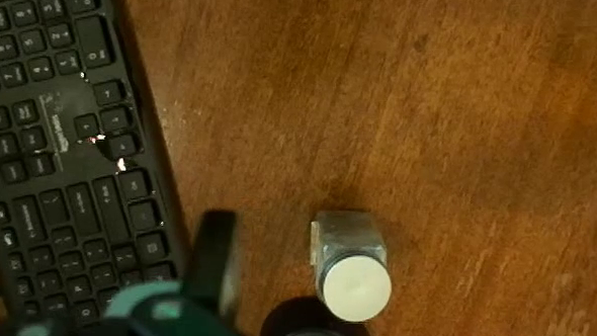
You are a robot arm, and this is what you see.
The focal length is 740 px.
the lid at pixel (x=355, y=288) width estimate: 4 cm
